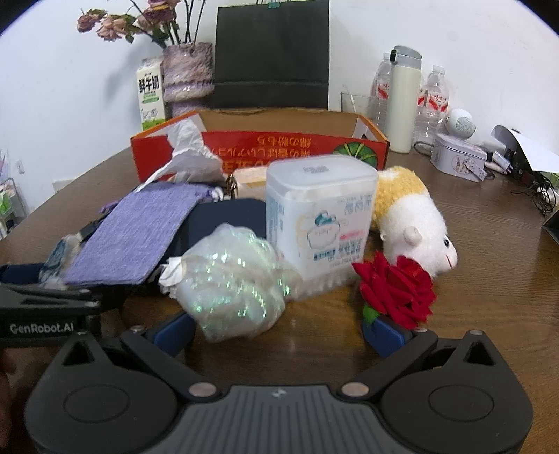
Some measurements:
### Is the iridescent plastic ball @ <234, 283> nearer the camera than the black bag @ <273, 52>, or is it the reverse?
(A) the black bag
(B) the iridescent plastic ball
B

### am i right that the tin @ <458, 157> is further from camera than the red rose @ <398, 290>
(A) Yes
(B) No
A

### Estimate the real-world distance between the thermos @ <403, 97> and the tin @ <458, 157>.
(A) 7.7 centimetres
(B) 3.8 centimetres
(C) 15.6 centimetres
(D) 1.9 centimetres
C

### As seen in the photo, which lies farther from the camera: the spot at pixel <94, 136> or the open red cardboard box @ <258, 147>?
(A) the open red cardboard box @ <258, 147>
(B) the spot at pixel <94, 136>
B

